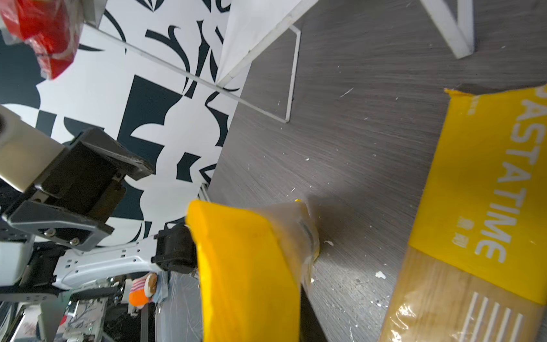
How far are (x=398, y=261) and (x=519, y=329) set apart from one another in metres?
0.091

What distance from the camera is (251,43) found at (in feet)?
0.867

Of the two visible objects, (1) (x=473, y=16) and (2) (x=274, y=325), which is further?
(1) (x=473, y=16)

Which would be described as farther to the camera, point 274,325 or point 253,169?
point 253,169

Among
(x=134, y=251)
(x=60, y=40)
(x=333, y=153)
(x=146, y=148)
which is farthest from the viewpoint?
(x=146, y=148)

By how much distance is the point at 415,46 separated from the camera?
0.268 m

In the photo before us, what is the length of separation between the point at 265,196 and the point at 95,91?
539mm

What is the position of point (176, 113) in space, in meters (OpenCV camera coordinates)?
(-0.314, -0.173, 0.687)

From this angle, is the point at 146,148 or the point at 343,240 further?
the point at 146,148

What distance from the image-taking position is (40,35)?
175mm

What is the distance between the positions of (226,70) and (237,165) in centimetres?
30.7

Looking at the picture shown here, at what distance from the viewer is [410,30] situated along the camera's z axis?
0.277m

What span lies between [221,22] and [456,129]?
0.689 meters

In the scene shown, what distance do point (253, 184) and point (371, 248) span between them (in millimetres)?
301

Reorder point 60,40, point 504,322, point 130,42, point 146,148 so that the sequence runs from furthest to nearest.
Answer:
point 146,148, point 130,42, point 60,40, point 504,322

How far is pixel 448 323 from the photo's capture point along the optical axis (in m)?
0.177

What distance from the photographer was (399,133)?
262 mm

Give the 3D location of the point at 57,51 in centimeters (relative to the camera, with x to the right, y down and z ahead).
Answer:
(-20.5, -10.7, 19.9)

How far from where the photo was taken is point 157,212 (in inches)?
30.39

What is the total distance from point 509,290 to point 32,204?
0.369m

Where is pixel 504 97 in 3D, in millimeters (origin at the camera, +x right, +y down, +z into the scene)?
(185, -55, 178)

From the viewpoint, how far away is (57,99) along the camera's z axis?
21.25 inches

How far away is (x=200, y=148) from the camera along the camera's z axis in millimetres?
764
